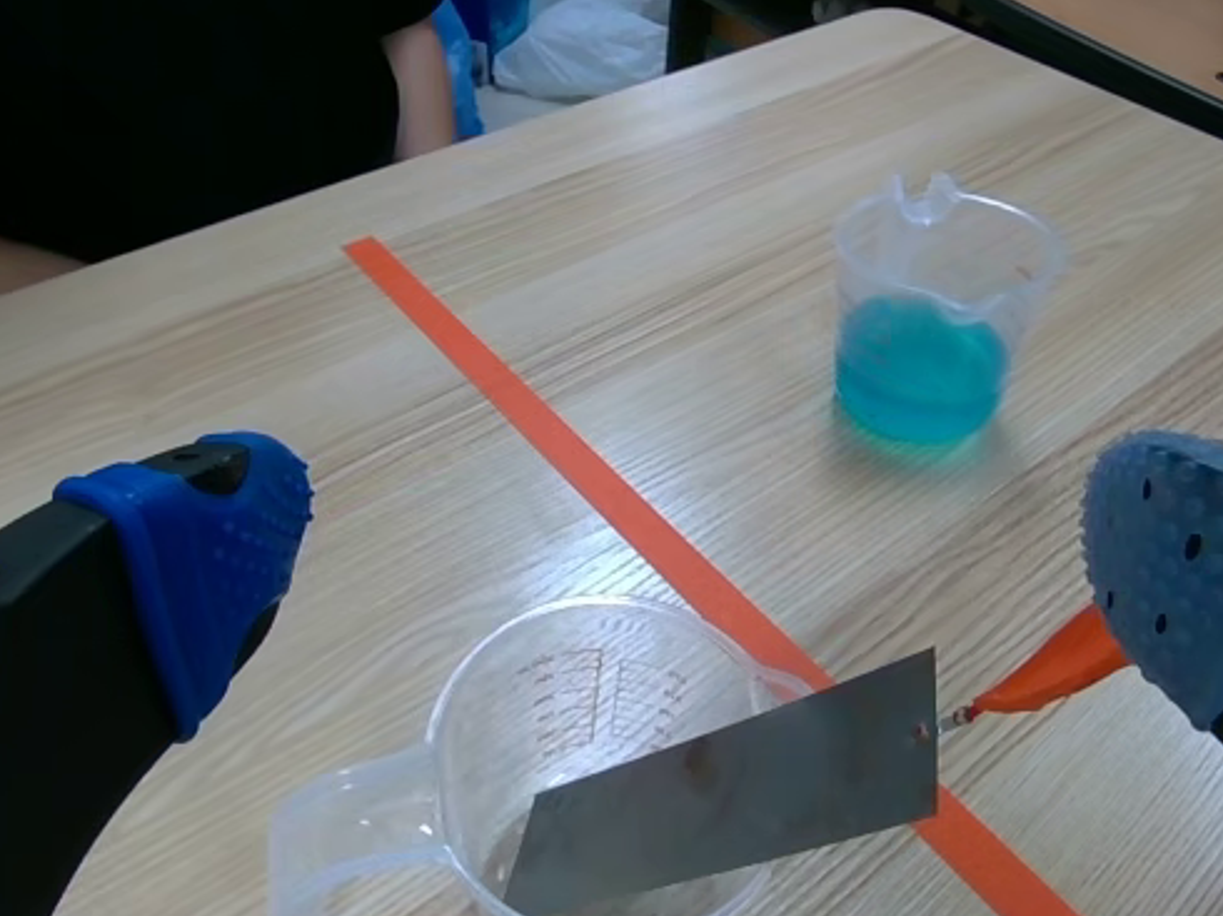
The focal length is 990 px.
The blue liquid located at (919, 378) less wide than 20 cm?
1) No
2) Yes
2
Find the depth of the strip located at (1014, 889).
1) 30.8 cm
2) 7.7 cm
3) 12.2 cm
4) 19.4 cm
1
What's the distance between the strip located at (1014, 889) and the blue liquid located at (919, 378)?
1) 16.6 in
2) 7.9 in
2
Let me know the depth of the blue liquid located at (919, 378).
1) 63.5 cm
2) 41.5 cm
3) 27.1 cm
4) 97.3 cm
2
